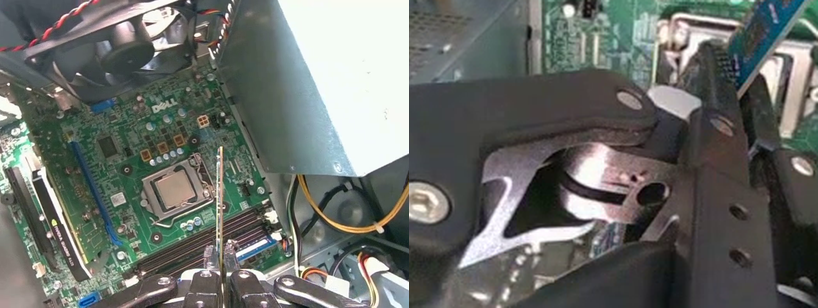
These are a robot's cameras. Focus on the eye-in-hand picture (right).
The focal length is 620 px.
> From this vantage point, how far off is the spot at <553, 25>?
About 270 millimetres
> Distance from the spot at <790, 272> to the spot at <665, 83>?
About 172 millimetres
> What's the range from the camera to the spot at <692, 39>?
About 256 millimetres
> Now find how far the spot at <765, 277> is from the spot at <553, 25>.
About 205 millimetres
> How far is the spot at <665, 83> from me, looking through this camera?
About 269 millimetres
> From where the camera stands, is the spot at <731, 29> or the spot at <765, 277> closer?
The spot at <765, 277>
